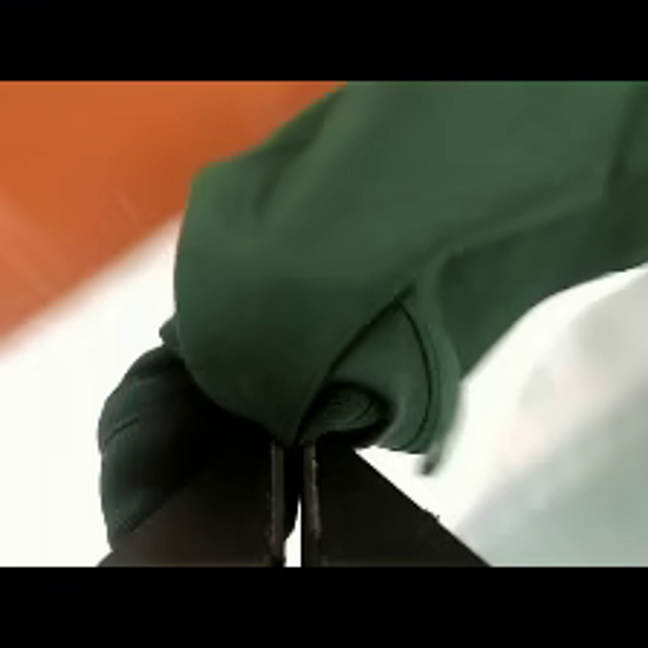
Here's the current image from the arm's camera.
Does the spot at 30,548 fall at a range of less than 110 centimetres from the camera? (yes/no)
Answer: Yes.
